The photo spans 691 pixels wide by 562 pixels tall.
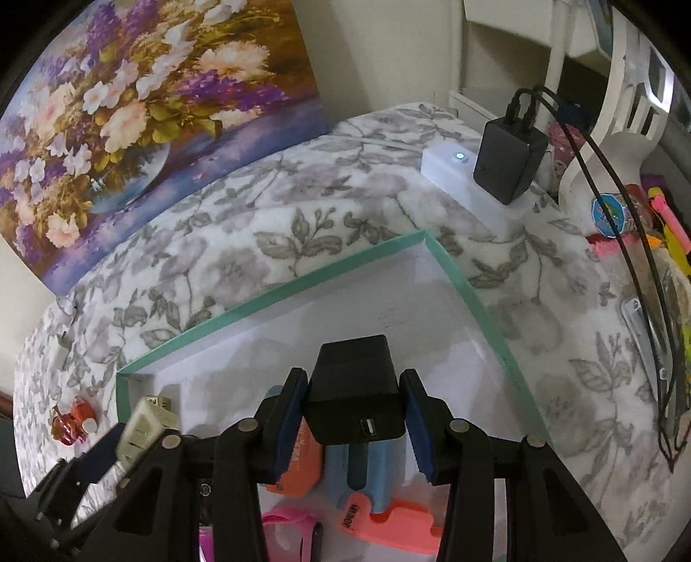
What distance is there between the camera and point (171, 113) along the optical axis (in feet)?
0.652

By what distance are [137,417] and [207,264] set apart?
0.163 metres

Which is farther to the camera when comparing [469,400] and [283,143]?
[283,143]

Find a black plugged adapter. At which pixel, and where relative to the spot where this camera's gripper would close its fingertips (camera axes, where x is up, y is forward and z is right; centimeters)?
[510,160], offset (14.2, 1.8, 11.6)

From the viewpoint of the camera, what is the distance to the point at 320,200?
24.1 centimetres

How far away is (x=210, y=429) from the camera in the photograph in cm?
16.3

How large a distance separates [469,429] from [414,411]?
0.075 ft

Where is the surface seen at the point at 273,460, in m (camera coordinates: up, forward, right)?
(-0.045, 0.065, -0.022)

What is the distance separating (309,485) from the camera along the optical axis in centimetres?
12.6

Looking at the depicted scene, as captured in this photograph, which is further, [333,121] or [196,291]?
[333,121]

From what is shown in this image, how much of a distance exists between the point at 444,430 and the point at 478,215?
0.203 metres

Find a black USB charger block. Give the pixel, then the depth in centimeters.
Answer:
[354, 389], 10.3 centimeters

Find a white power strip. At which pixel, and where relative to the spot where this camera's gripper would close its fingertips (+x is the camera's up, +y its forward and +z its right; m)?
(471, 186), offset (0.140, 0.070, 0.105)

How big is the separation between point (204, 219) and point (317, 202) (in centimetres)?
14.0

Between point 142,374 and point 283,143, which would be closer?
point 142,374

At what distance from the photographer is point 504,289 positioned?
18.4cm

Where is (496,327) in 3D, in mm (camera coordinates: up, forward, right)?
(-14, 142, 88)

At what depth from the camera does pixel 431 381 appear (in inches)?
6.34

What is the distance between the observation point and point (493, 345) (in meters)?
0.148

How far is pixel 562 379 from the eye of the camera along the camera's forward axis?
146 millimetres
